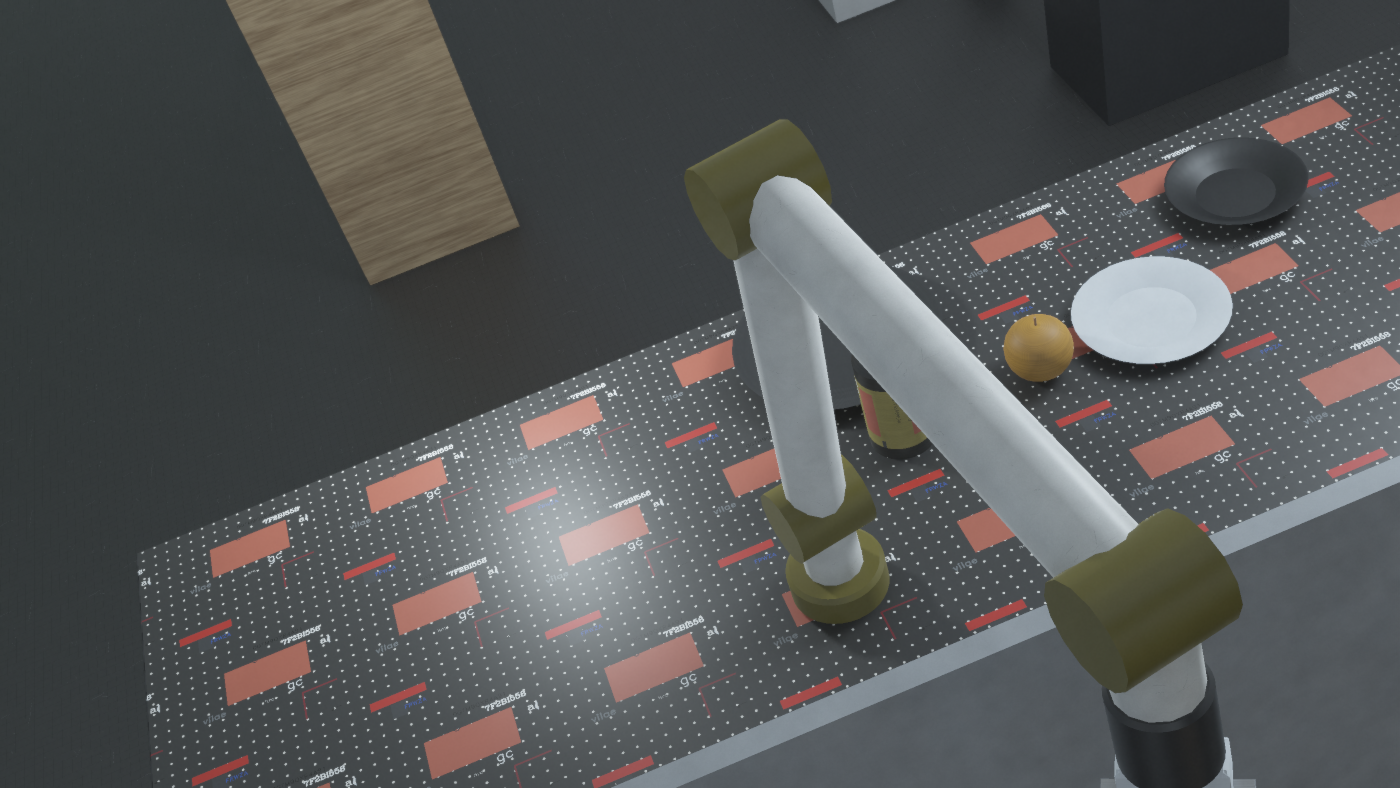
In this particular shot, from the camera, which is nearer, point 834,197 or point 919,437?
point 919,437

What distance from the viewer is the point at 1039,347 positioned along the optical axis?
5.080ft

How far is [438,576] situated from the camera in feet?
5.250

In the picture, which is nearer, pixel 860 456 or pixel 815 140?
pixel 860 456

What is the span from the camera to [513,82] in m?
3.830

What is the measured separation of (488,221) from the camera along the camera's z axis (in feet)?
11.098

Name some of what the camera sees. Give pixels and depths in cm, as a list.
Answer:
- plate [1236, 181]: 172.2 cm

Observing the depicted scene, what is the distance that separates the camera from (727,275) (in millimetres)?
3145

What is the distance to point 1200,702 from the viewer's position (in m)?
0.879

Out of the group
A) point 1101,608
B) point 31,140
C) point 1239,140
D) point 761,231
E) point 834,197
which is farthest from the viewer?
point 31,140

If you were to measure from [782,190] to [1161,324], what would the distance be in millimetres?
686

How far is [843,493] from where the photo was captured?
1362 millimetres

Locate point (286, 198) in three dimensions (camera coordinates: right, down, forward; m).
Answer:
(-0.952, -0.450, 3.711)

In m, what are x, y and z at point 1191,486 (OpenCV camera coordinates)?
(0.444, 0.084, 1.457)

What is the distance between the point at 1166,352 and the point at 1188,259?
5.86 inches

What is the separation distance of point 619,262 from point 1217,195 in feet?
5.570

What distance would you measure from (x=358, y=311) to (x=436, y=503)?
5.745 feet

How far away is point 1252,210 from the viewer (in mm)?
1685
